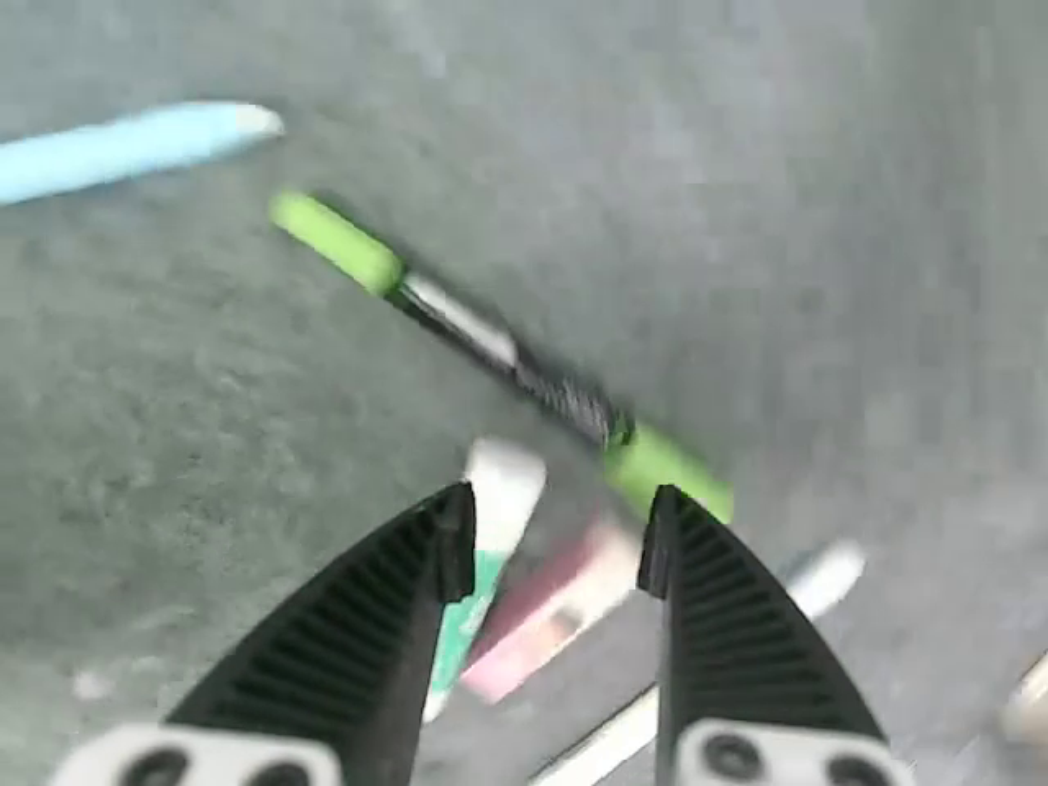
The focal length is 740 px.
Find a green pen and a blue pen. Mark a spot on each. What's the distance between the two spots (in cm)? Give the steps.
Green pen: pixel (490, 343), depth: about 18.1 cm
Blue pen: pixel (117, 149), depth: about 15.2 cm
Offset in the image plane: about 8.3 cm
Depth offset = 18.1 - 15.2 = 2.9 cm
Straight-line distance = sqrt(offset in the image plane^2 + depth offset^2) = sqrt(8.3^2 + 2.9^2) = 8.8 cm
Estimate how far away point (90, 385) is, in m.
0.18
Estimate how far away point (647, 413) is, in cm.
20.6
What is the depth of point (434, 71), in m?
0.16
